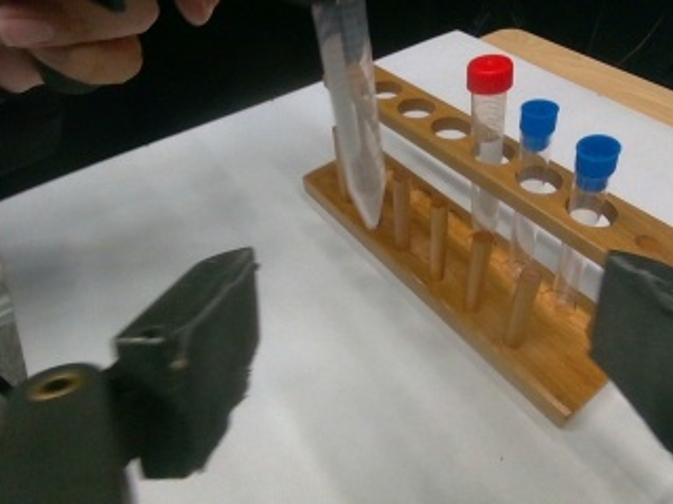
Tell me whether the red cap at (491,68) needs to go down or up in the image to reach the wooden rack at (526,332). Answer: Down.
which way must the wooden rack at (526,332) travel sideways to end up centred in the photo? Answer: Left.
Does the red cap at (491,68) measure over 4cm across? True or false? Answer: False.
